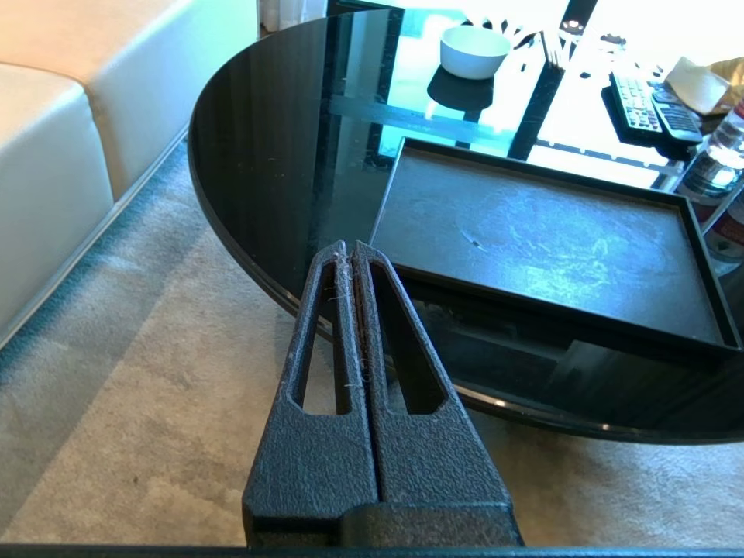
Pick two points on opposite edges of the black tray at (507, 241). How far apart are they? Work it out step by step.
True size ≈ 35.7 cm
Endpoints: (379, 214), (720, 288)
Size in pixels = √((720 − 379)² + (288 − 214)²) = 349 px
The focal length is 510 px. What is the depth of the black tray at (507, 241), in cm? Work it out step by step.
Distance = focal length × true size ÷ size in pixels = 510 × 35.7 ÷ 349 = 52.2 cm
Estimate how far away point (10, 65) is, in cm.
85.9
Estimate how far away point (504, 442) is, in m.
0.871
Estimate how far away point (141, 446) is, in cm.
83.8
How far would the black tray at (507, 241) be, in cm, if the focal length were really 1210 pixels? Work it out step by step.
Distance = focal length × true size ÷ size in pixels = 1210 × 35.7 ÷ 349 = 123.8 cm
